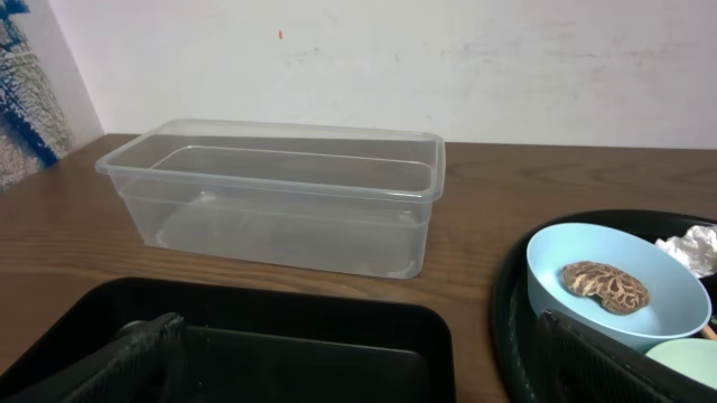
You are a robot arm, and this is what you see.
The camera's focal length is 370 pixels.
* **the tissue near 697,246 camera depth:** 0.321 m
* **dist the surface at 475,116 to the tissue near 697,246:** 0.337 m
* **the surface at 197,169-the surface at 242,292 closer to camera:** The surface at 242,292
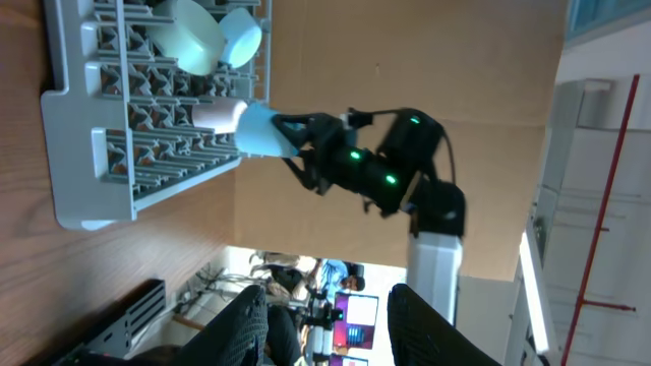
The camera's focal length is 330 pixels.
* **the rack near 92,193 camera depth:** 0.388 m
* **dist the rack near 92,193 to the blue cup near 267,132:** 0.226 m
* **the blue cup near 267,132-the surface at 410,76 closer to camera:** The blue cup near 267,132
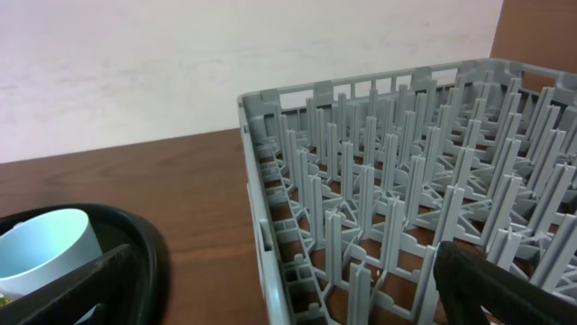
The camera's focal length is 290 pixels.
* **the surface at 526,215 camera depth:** 0.308 m
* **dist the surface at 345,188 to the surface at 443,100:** 0.304 m
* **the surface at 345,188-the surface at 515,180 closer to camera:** The surface at 515,180
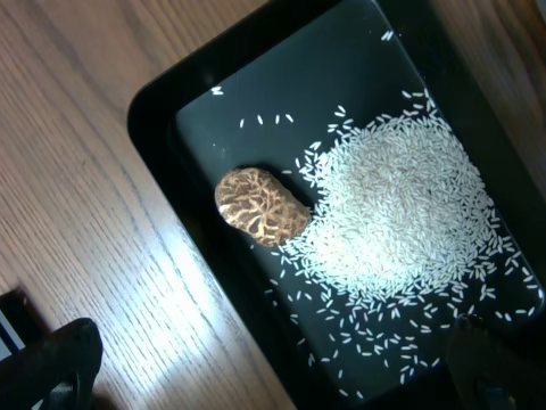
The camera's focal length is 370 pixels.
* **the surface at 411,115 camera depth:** 0.243 m
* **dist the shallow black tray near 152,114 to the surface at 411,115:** 0.170 m
